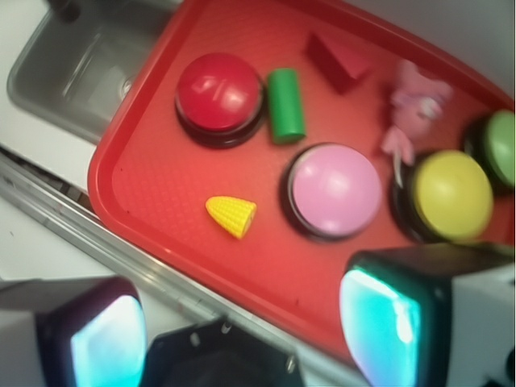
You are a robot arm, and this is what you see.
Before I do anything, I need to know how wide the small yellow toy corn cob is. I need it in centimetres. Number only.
2.7
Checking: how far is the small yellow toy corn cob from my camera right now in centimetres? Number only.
22.1
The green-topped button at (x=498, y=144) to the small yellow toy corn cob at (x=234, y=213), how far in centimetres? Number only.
24.8
